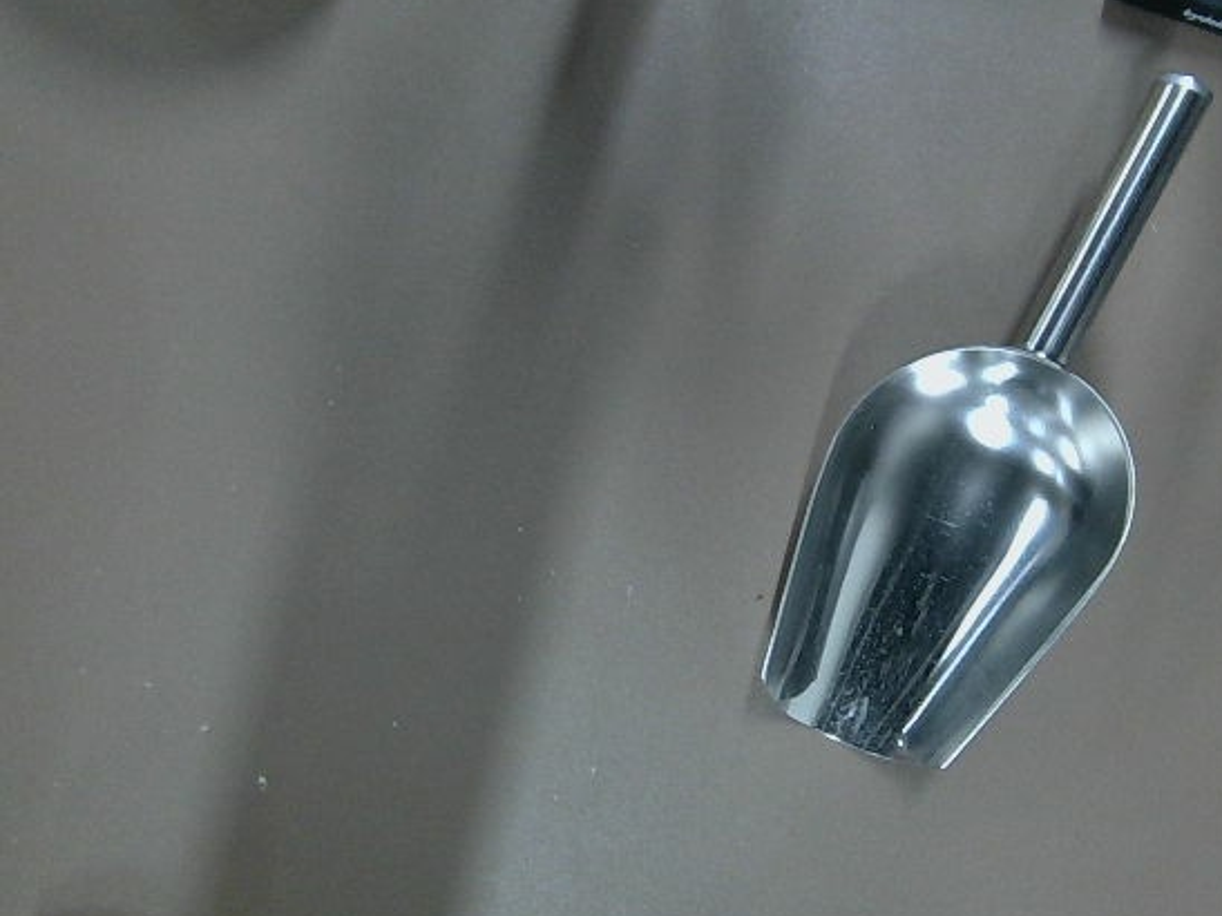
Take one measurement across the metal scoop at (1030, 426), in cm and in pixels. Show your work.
Physical size ≈ 7.8 cm
Endpoints: (938, 353), (1132, 508)
Size in pixels = √((1132 − 938)² + (508 − 353)²) = 248 px
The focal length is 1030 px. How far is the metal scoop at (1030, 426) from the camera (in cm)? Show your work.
Depth = focal length × physical size ÷ size in pixels = 1030 × 7.8 ÷ 248 = 32.4 cm
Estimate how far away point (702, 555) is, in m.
0.361
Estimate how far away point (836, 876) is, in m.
0.363
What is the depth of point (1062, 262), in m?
0.325
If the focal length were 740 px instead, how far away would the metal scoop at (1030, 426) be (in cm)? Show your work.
Depth = focal length × physical size ÷ size in pixels = 740 × 7.8 ÷ 248 = 23.3 cm
